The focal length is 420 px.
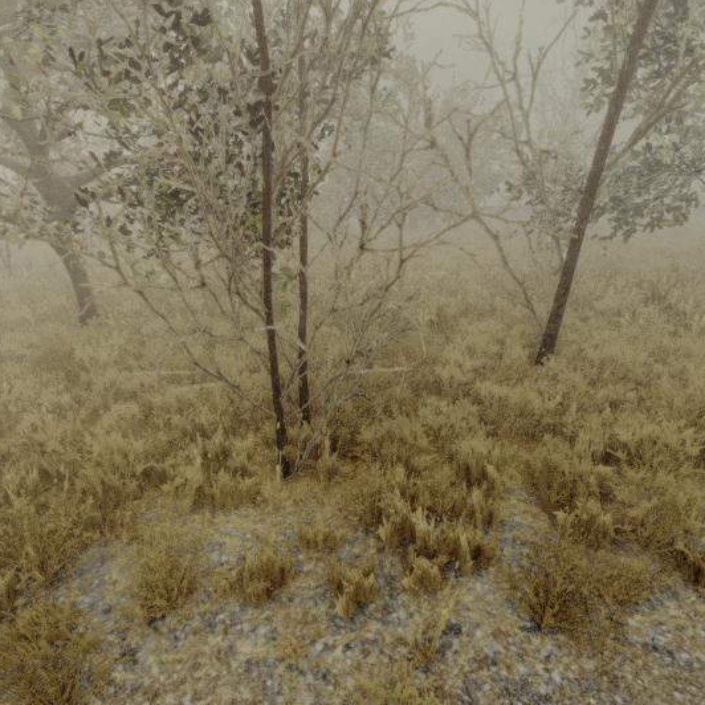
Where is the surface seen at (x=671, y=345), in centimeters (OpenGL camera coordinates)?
(465, 8, -658)

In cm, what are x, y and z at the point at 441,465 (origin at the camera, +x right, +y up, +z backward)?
(93, -121, -448)

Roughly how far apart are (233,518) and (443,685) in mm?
1968

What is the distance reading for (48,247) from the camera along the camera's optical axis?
14.9 m

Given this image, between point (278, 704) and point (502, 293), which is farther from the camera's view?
point (502, 293)

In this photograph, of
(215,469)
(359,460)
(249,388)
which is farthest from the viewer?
(249,388)

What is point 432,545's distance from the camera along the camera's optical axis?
3.14 metres

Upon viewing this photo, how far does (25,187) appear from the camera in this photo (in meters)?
1.94

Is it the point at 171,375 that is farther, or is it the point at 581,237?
the point at 581,237

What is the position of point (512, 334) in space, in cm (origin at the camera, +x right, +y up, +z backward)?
(250, 26, -694)

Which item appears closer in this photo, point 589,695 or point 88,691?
point 88,691

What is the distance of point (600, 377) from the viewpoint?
6232 millimetres

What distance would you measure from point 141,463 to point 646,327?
26.4 feet

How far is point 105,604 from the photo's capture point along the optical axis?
2.63 m

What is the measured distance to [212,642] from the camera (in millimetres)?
2450

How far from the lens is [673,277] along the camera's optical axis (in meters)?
10.1

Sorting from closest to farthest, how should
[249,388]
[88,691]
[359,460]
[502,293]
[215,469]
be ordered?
[88,691] < [215,469] < [359,460] < [249,388] < [502,293]

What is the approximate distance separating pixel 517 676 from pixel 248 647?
1.57 m

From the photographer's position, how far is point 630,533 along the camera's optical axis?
3257mm

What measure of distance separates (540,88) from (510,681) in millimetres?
17811

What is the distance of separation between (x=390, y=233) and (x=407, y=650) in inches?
717

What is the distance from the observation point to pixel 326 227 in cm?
1629

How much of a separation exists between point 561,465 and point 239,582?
2.64 m
